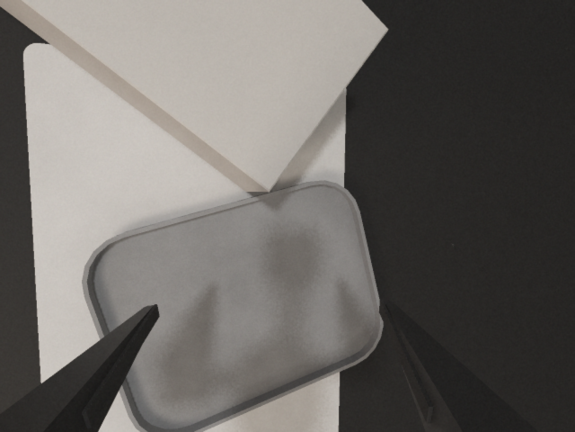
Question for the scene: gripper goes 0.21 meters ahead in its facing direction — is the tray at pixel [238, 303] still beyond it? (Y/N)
N
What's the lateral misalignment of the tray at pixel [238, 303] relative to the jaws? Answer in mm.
29 left
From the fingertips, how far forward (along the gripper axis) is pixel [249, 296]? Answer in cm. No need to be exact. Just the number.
10
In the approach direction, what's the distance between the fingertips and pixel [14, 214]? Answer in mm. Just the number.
81
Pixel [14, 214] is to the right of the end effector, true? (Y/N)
N
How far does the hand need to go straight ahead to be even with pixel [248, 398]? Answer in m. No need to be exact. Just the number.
0.08
